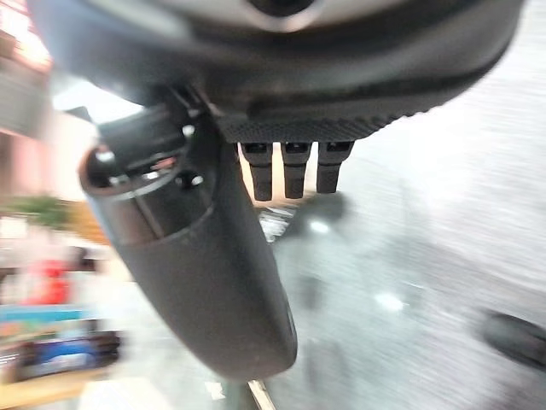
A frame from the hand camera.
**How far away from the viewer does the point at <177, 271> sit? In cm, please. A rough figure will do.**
Around 6 cm.

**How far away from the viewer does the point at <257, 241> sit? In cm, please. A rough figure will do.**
Around 8 cm.

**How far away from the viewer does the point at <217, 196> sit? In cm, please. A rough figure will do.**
Around 6 cm.

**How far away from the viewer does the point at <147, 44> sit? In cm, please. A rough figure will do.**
Around 4 cm.

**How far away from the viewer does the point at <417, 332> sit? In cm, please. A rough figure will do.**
Around 54 cm.

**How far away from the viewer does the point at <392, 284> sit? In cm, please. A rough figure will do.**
Around 58 cm.

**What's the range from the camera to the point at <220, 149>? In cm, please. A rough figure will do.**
Around 6 cm.

